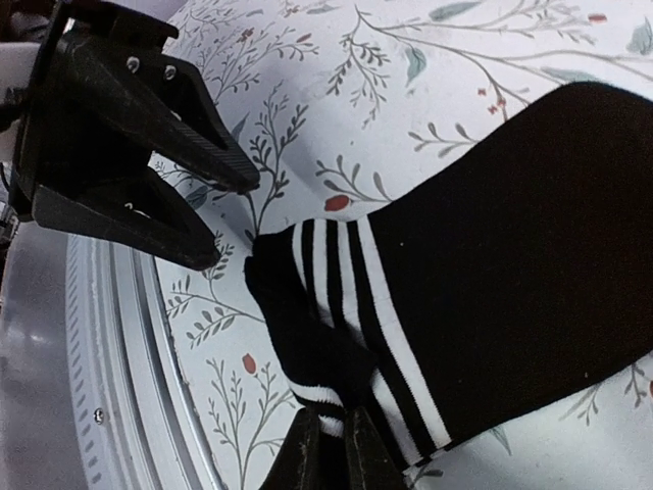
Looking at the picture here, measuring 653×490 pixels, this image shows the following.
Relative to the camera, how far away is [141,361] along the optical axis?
0.524ft

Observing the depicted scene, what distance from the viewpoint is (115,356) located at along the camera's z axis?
0.174 metres

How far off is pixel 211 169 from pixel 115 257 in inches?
6.49

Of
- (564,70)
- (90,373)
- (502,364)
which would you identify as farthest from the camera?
(90,373)

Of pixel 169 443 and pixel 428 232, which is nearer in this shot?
pixel 428 232

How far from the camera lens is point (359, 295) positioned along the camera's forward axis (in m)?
0.104

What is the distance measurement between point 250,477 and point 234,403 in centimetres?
3.0

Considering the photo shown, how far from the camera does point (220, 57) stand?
0.826 feet

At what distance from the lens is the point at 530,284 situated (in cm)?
8.1

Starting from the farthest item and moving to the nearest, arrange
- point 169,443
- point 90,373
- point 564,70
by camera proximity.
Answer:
point 90,373
point 169,443
point 564,70

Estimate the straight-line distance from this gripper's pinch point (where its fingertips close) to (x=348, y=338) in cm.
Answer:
2.5

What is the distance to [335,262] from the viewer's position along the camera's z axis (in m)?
0.111

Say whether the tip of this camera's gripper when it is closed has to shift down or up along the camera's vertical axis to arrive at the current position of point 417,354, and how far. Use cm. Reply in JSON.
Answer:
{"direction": "up", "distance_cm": 2.2}

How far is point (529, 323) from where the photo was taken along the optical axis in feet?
0.255

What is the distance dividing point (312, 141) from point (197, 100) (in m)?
0.054

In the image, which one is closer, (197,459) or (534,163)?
(534,163)

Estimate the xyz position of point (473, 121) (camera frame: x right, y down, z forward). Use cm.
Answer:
(5.3, -4.4, 11.5)

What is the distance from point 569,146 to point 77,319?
311mm

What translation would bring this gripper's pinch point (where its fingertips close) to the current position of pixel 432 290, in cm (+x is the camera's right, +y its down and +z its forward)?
(2.8, -3.9, 0.2)

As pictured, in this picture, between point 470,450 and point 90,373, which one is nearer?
point 470,450

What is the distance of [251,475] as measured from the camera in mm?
106

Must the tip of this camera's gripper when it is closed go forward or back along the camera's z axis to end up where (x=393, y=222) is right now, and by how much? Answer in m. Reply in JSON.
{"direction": "forward", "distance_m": 0.019}

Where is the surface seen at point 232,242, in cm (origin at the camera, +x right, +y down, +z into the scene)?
(-4.4, 0.0, 15.5)

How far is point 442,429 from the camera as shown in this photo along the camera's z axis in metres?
0.080

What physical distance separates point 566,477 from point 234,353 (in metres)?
0.123

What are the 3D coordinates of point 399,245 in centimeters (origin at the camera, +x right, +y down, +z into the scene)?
(2.2, 0.1, 10.7)

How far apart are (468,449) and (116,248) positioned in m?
0.242
